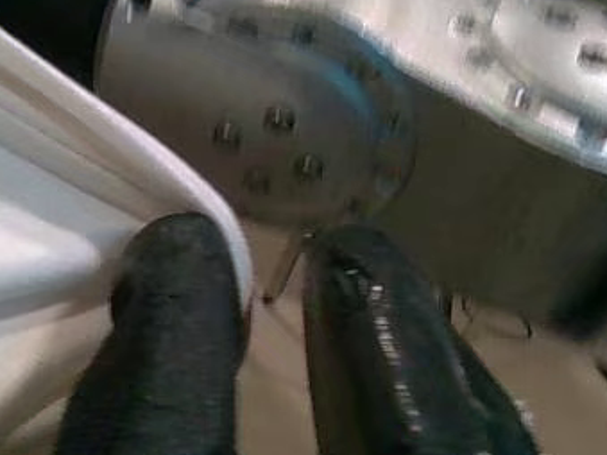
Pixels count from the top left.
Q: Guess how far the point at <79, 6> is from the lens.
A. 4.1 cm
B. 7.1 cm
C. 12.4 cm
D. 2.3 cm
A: C
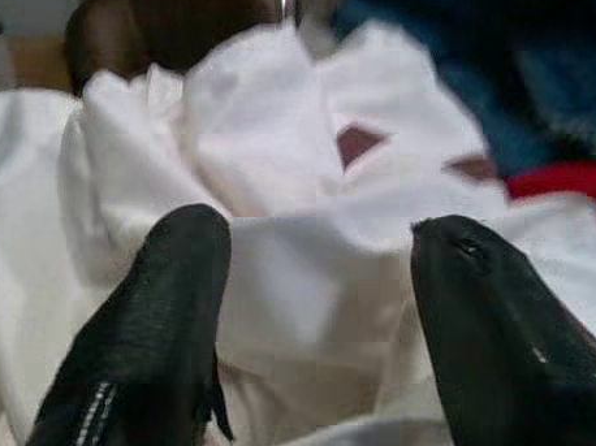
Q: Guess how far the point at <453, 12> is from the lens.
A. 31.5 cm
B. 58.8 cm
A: A
